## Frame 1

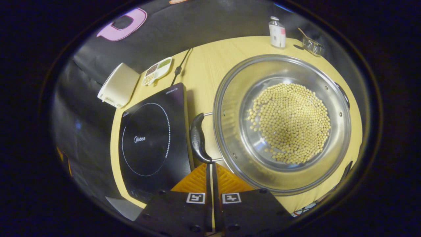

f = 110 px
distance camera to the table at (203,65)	12 inches
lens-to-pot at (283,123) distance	7 inches
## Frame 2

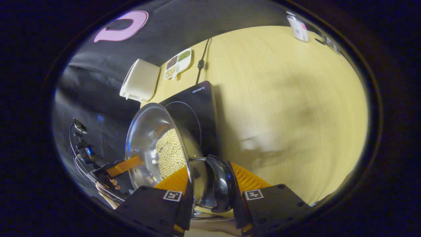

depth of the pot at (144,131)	9 inches
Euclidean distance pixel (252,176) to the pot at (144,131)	11 inches
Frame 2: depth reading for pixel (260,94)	6 inches
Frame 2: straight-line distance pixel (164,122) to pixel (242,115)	7 inches
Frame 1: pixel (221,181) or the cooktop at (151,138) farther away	the cooktop at (151,138)
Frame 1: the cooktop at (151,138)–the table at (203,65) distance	11 inches
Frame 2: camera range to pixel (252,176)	4 inches
